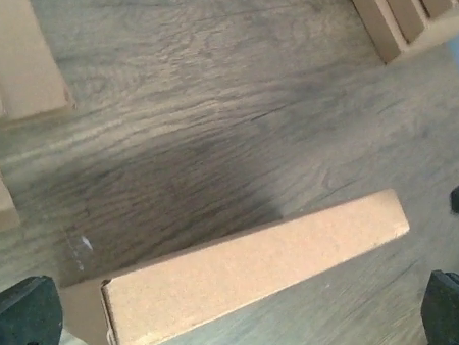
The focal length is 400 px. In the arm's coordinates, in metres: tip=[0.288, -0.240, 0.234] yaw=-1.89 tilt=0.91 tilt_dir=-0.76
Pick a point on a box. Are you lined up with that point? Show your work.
Box: pixel (125, 311)
Where the gripper would land if lowered vertically: (141, 300)
Offset right in the image ≈ -0.006 m
Offset up in the image ≈ -0.004 m
Image right, in the arm's axes = (cos(yaw), sin(yaw)) = (cos(-1.89), sin(-1.89)) = (-0.314, -0.949)
Image up, in the arm's axes = (-sin(yaw), cos(yaw)) = (0.949, -0.314)
Move = offset right × image right + offset up × image up = -0.006 × (-0.314, -0.949) + (-0.004) × (0.949, -0.314) = (-0.002, 0.007) m
Target = tip + move = (0.288, -0.240) + (-0.002, 0.007) = (0.286, -0.233) m
Length of the move = √((-0.002)² + 0.007²) = 0.007 m
Lined up (within 0.02 m)? 0.007 < 0.02, so yes
